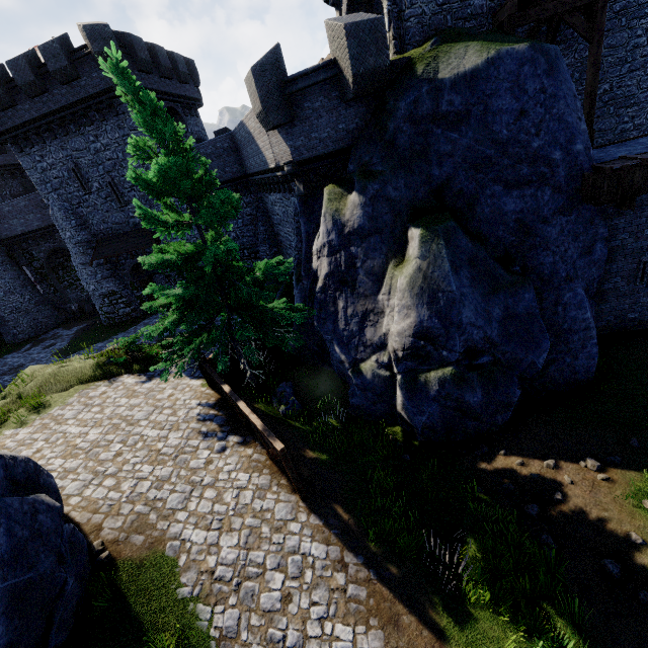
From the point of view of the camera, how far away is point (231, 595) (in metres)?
6.68

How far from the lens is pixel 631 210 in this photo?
980 cm

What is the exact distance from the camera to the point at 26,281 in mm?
30266

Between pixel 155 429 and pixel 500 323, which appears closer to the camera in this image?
pixel 500 323

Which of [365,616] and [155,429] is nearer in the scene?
[365,616]

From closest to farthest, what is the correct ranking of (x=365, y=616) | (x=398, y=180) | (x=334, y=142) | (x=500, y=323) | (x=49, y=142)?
1. (x=365, y=616)
2. (x=500, y=323)
3. (x=398, y=180)
4. (x=334, y=142)
5. (x=49, y=142)

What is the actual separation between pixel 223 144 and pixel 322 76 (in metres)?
12.9

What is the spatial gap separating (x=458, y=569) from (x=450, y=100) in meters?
12.5

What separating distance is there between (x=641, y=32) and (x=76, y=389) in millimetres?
26476

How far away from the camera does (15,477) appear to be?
5.85 meters

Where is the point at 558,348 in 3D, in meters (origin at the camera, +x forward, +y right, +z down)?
(9.98, 7.22, 0.76)

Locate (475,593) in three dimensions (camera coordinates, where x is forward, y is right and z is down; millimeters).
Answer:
(6578, 3073, 5478)

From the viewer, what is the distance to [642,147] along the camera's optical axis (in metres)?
10.5

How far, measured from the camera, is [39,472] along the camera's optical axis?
6.77 m

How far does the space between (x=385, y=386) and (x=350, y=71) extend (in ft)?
32.8

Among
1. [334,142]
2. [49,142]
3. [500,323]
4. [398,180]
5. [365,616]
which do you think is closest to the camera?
[365,616]

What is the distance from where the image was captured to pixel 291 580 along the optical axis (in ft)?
22.3

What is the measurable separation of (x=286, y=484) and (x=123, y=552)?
382 centimetres

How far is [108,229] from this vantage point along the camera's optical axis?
79.8 ft

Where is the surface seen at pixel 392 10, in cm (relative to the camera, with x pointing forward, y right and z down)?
(1102, 232, -1065)

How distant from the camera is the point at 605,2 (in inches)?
398

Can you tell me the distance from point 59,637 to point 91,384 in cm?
963

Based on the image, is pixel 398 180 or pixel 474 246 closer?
pixel 474 246
